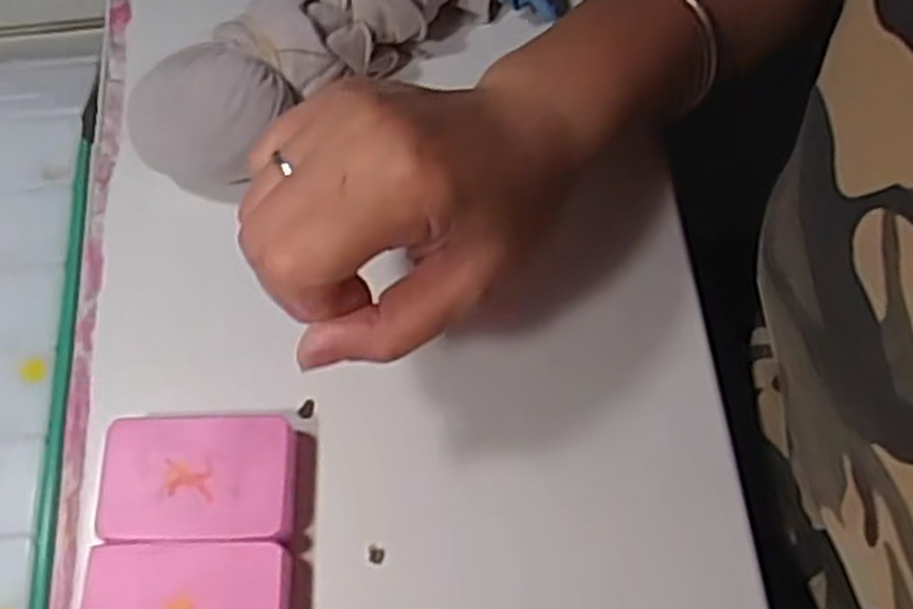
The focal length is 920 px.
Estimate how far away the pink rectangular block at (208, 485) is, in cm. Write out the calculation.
Edges: (100, 478), (295, 475)
True size ≈ 7.4 cm
Size in pixels = √((295 - 100)² + (478 - 475)²) = 195 px
Depth = focal length · true size / size in pixels = 920 · 7.4 / 195 = 34.9 cm
